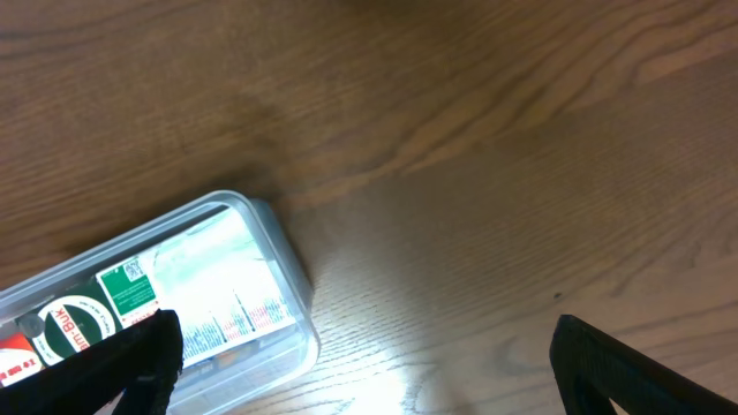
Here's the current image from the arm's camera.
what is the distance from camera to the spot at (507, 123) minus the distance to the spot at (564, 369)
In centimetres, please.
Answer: Approx. 23.9 centimetres.
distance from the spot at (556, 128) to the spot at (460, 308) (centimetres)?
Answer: Approx. 18.4 centimetres.
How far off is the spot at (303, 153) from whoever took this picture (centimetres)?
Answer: Approx. 32.8 centimetres.
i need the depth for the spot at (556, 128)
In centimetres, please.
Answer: Approx. 33.1 centimetres.
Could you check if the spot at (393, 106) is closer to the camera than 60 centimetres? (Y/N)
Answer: Y.
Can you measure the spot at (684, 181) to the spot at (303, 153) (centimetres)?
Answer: Approx. 34.8 centimetres.
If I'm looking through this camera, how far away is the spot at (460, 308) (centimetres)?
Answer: Approx. 34.7 centimetres.
